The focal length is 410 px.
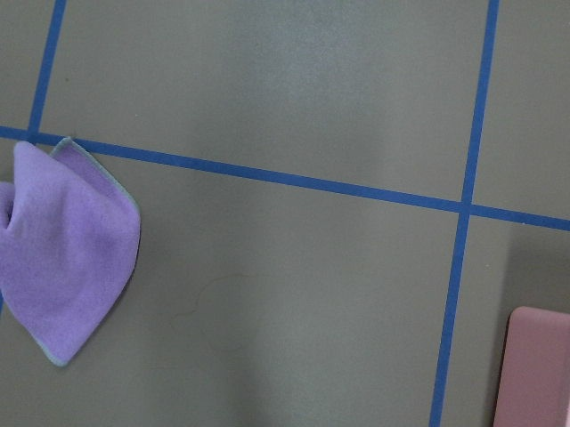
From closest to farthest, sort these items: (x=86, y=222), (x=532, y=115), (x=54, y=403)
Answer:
(x=86, y=222), (x=54, y=403), (x=532, y=115)

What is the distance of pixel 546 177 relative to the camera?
38.4cm

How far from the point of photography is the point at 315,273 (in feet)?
1.223

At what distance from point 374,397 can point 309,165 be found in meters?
0.218

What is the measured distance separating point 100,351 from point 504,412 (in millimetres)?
356

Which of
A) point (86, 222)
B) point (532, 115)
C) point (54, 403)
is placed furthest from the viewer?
point (532, 115)

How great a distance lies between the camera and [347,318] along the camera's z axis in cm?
37.2

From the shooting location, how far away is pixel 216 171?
1.226ft

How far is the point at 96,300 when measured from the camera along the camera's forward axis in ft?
1.153

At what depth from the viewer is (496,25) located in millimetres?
389

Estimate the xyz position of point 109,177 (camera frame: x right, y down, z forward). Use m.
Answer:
(-0.158, -0.031, 0.368)

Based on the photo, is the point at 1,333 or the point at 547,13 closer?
the point at 1,333

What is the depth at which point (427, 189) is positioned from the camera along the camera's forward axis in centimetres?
37.9

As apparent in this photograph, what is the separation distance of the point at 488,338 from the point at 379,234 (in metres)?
0.137

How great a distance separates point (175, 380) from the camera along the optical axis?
0.364 m

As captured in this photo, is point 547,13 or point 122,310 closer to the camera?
point 122,310

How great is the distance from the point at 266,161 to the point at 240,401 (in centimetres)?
21.6

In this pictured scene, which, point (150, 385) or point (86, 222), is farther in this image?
point (150, 385)

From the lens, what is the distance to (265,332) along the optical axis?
0.369 meters

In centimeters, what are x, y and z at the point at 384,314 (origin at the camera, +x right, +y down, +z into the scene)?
(8.9, 9.3, 37.3)

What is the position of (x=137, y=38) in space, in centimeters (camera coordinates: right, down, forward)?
(-13.6, -15.9, 37.7)

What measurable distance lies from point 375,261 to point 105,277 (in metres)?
0.236

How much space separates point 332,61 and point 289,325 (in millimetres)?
245
